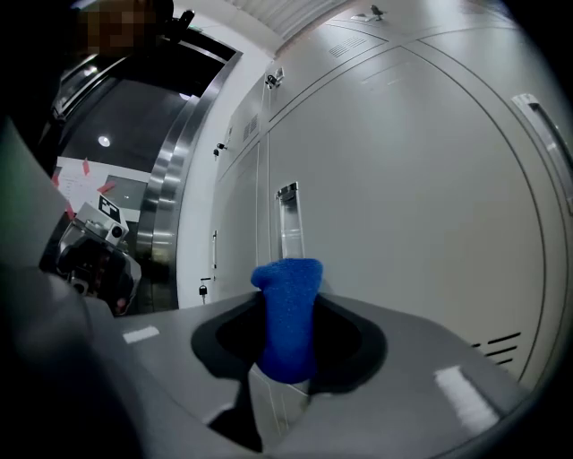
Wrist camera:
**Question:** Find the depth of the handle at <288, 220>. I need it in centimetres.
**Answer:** 16.0 centimetres

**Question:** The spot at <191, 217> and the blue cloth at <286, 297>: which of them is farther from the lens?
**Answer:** The spot at <191, 217>

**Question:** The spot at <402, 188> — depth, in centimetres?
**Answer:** 7.9 centimetres

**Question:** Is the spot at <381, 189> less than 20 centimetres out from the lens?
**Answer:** Yes

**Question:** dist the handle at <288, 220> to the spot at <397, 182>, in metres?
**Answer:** 0.114 metres

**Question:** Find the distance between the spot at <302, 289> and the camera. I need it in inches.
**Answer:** 3.1 inches

